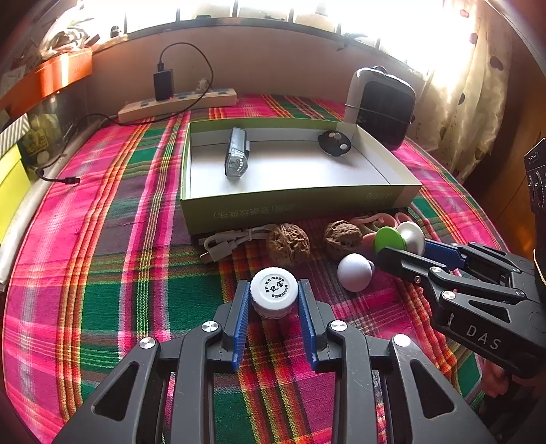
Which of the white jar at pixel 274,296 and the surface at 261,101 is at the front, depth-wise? The white jar at pixel 274,296 is nearer.
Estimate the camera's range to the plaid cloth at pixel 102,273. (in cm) Its depth is about 11.9 centimetres.
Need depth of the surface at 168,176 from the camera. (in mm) Around 197 millimetres.
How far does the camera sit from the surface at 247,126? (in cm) I'd say 23.6 centimetres.
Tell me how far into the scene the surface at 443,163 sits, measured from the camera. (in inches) Maybe 23.7 inches.
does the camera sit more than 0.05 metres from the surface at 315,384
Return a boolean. true
